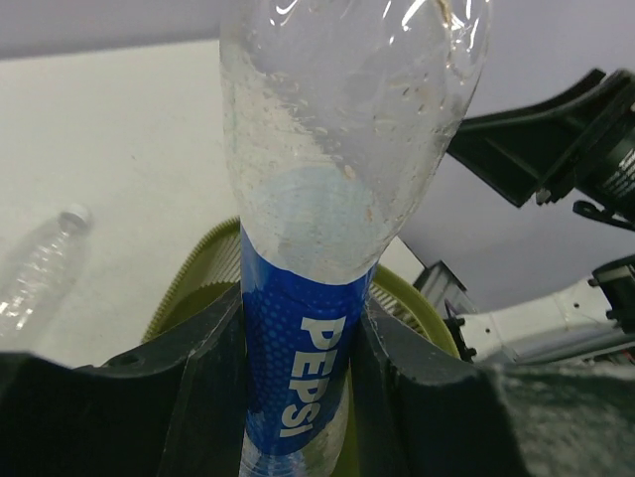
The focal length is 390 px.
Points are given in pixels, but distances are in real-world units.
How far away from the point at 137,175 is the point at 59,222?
0.474 ft

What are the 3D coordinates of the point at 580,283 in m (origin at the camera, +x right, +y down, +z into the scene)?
(0.364, 0.056, 0.530)

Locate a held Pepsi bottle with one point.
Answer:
[303,368]

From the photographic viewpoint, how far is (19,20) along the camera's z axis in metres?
0.555

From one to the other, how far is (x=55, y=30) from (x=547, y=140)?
0.711 metres

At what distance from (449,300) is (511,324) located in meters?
0.313

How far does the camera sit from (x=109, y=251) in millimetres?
517

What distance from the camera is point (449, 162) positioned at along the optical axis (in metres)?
0.788

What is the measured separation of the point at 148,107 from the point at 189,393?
713 millimetres

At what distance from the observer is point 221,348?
8.8 cm

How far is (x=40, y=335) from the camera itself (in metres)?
0.430

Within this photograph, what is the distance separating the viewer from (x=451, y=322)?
58.3 centimetres

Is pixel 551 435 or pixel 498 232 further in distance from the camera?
pixel 498 232

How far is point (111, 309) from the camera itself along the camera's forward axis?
483mm

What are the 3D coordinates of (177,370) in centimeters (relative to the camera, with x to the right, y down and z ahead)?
(-2.3, 2.1, 6.5)

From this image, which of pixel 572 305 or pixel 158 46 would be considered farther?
pixel 158 46

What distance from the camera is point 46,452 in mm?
37

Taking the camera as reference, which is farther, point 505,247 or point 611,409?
point 505,247
